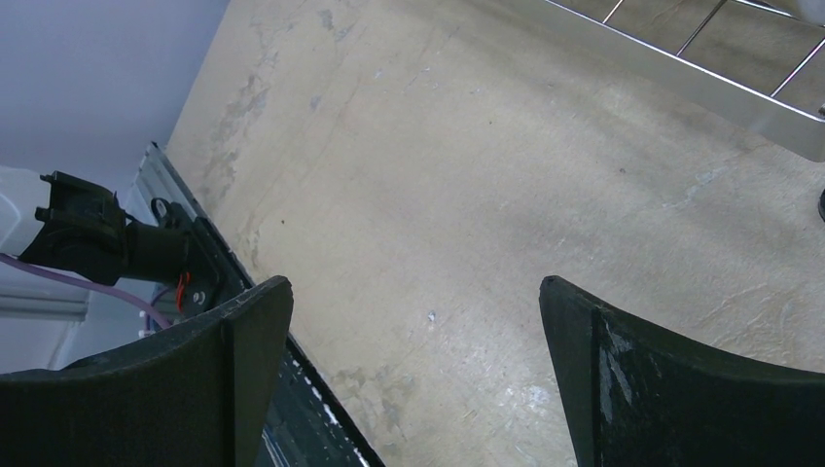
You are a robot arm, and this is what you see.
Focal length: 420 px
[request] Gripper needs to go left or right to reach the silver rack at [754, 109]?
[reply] right
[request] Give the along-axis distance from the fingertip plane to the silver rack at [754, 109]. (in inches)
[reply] Approx. 1.2 inches.
